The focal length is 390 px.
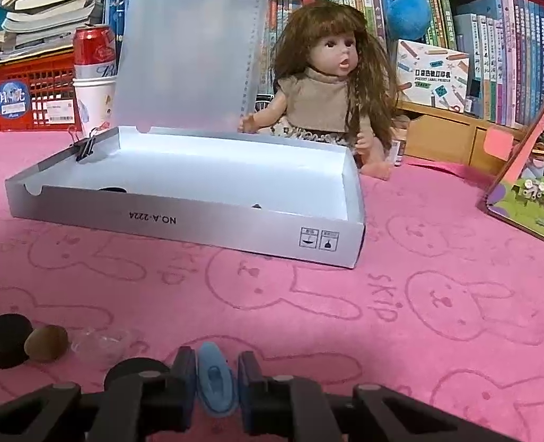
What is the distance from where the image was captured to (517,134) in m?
0.518

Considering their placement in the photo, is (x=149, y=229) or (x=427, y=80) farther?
(x=427, y=80)

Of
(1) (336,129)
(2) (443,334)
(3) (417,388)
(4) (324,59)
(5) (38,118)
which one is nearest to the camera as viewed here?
(3) (417,388)

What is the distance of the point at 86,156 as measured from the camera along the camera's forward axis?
0.413 m

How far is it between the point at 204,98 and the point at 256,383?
0.505 m

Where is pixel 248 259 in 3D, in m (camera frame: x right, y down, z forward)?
(-0.016, 0.027, 0.272)

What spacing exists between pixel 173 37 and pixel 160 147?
0.194 metres

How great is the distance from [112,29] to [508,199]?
0.579 metres

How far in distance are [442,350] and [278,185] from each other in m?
0.244

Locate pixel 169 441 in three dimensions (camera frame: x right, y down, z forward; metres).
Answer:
(-0.039, 0.089, 0.138)

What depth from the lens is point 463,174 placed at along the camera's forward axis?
54.7cm

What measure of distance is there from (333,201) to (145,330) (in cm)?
23.9

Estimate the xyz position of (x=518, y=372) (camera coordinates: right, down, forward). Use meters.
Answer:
(0.153, 0.084, 0.192)

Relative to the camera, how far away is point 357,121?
489mm

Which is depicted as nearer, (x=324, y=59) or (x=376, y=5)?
(x=324, y=59)

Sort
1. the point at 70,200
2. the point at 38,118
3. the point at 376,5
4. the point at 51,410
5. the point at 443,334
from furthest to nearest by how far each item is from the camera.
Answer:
1. the point at 38,118
2. the point at 376,5
3. the point at 70,200
4. the point at 443,334
5. the point at 51,410

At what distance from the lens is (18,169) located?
16.33 inches

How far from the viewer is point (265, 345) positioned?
19.9 cm

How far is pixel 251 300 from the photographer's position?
0.231 meters

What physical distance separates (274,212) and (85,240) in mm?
141

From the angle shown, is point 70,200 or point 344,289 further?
point 70,200

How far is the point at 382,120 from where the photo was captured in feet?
1.633

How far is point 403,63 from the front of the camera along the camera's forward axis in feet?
1.764
